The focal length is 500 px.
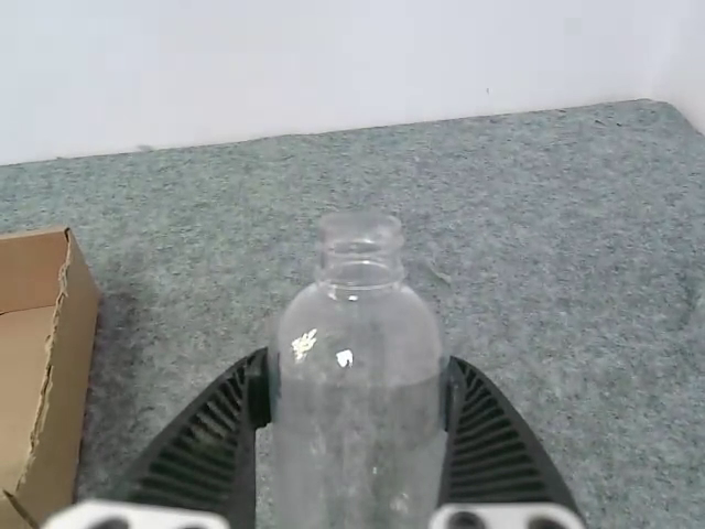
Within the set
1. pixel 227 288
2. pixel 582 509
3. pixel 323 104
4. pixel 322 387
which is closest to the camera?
pixel 322 387

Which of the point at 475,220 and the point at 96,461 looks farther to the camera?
the point at 475,220

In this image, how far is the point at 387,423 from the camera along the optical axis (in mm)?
117

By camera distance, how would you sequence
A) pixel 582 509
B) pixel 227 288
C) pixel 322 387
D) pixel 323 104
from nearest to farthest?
pixel 322 387
pixel 582 509
pixel 227 288
pixel 323 104

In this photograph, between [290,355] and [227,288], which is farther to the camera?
[227,288]

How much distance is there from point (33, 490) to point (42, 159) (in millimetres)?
315

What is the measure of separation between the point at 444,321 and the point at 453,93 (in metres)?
0.244

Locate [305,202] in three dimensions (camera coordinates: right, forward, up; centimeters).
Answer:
(-4.2, 36.0, 4.6)

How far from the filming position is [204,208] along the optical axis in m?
0.353

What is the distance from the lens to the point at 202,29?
1.188 ft

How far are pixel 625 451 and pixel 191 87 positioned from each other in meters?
0.375

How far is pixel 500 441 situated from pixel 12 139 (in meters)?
0.443

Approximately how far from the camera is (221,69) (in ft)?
1.262

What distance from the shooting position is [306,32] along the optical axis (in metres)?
0.381

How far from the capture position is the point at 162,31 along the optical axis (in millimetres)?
358

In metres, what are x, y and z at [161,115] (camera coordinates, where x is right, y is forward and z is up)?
(-0.160, 0.397, 0.120)

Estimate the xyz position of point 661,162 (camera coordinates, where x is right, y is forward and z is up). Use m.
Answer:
(0.246, 0.410, 0.085)

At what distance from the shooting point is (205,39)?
1.206ft

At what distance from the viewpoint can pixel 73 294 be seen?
0.789 ft

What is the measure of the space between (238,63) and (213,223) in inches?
5.26

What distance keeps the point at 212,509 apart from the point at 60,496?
16.0 cm

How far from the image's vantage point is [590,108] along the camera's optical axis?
47.9 cm

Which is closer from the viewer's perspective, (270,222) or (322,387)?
(322,387)
